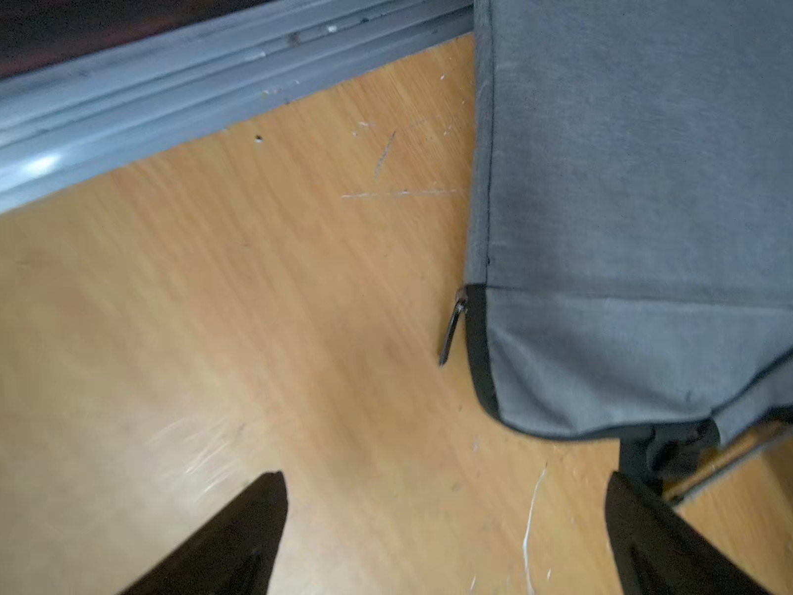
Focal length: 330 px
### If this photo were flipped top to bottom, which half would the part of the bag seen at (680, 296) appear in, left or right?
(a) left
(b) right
(b)

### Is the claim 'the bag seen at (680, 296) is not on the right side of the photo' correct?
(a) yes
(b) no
(b)

